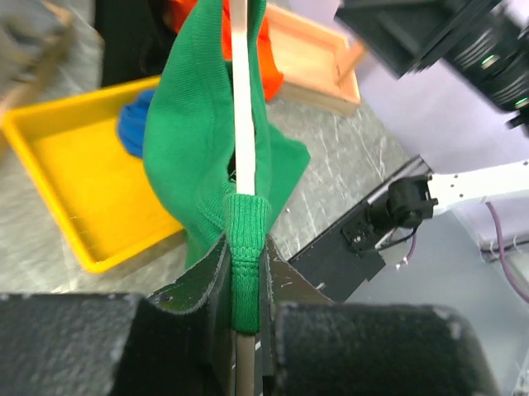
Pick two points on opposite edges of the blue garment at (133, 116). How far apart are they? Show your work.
Actual size ≈ 9.3 cm
Edge pixels: (127, 151), (138, 95)
Apparent size = √((138 - 127)² + (151 - 95)²) = 57 px
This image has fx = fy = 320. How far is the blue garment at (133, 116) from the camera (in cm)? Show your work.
Distance from the camera = focal length · actual size / apparent size = 320 · 9.3 / 57 = 52.2 cm
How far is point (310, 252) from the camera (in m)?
0.596
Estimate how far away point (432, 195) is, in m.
0.555
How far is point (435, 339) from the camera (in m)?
0.031
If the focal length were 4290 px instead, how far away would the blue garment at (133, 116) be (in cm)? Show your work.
Distance from the camera = focal length · actual size / apparent size = 4290 · 9.3 / 57 = 699.9 cm
